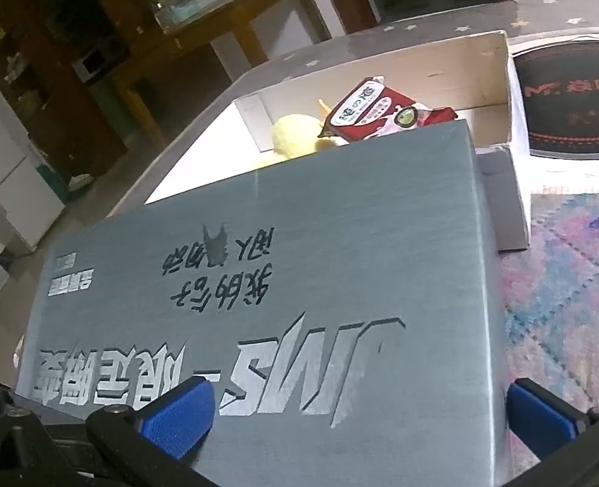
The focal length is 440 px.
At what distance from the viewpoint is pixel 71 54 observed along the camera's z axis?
3.595m

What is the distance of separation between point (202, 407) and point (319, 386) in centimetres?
3.5

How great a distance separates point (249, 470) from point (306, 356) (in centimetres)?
3.9

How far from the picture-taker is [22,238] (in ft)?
10.536

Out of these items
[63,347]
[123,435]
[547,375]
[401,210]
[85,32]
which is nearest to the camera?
[123,435]

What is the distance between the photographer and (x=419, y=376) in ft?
0.364

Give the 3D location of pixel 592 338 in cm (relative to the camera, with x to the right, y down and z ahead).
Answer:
(13.7, 4.4, 17.5)

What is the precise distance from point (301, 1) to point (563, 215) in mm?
2333

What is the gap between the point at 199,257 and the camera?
0.176 metres

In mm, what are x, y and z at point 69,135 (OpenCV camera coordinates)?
(-2122, -993, 3643)

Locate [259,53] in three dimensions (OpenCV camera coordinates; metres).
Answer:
(-0.172, -0.743, 1.651)

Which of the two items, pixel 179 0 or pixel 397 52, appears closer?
pixel 397 52

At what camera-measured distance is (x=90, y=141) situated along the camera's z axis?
365.1 cm

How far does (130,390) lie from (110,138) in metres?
4.133

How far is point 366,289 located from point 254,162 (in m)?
0.365

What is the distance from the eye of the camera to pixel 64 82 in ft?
11.038

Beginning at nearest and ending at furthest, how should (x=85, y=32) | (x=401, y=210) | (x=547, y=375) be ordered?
(x=401, y=210), (x=547, y=375), (x=85, y=32)

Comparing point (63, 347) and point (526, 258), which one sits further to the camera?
point (526, 258)

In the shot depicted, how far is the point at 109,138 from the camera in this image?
12.465 feet

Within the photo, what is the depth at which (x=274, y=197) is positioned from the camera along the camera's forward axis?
170 millimetres

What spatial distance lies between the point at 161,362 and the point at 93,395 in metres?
0.046

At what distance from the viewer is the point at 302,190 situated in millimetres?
164

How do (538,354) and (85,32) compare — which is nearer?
(538,354)
